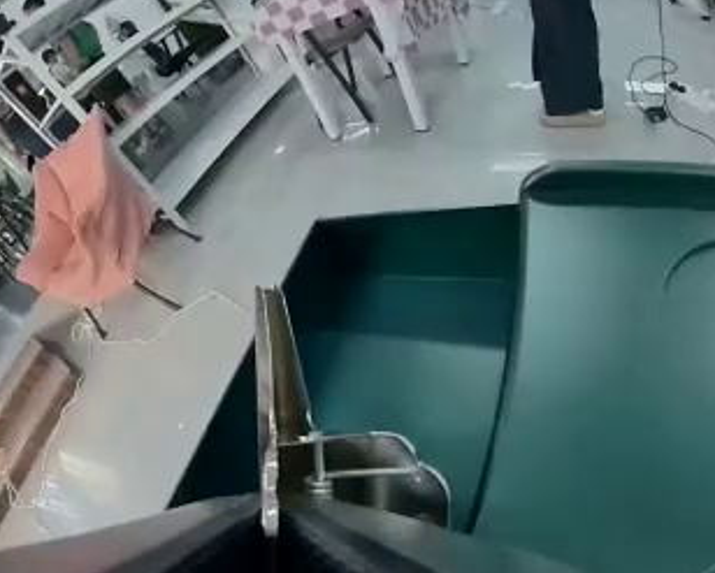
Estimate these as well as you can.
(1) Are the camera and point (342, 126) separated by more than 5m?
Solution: No.
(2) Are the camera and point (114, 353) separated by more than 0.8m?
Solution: Yes.
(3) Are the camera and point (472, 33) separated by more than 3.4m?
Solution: No.
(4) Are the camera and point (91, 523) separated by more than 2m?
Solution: No.
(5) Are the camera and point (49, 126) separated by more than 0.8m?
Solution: Yes.
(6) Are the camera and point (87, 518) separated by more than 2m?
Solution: No.
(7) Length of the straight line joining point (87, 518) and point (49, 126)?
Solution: Roughly 2.26m.
